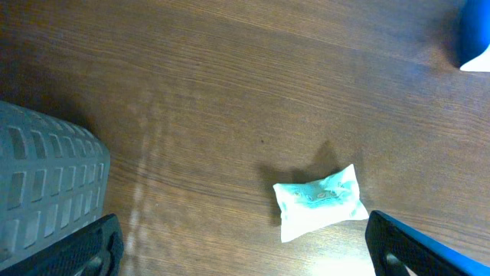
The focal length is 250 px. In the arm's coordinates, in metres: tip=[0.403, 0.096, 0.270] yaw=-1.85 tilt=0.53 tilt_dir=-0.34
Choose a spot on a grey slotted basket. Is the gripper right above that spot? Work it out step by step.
Grey slotted basket: at (46, 184)
Where the gripper would land: (238, 174)
Gap right in the picture ≈ -0.170 m
Gap up in the picture ≈ 0.000 m
Picture right, in the arm's axes = (cos(yaw), sin(yaw)) = (cos(-1.85), sin(-1.85)) = (-0.276, -0.961)
Picture up, in the arm's axes = (-sin(yaw), cos(yaw)) = (0.961, -0.276)
Move = gap right · picture right + gap up · picture up = -0.170 · (-0.276, -0.961) + 0.000 · (0.961, -0.276) = (0.047, 0.163) m
Target = tip + move = (0.403, 0.096) + (0.047, 0.163) = (0.450, 0.259) m
Distance to move = √(0.047² + 0.163²) = 0.170 m
Lined up (within 0.02 m)? 0.170 ≥ 0.02, so no
